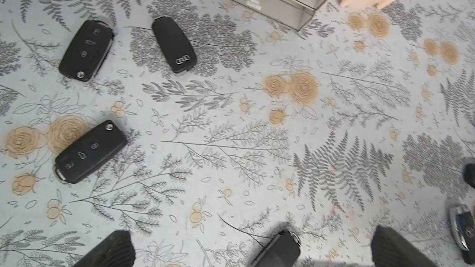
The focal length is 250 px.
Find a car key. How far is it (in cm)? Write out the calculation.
Pixel: (86, 155)
Opposite edges: (78, 139), (99, 167)
Apparent size = √((99 - 78)² + (167 - 139)²) = 35 px
Physical size ≈ 3.4 cm
Distance from the camera = focal length · physical size / apparent size = 250 · 3.4 / 35 = 24.3 cm
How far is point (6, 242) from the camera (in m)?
0.235
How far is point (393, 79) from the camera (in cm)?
39.2
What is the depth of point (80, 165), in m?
0.248
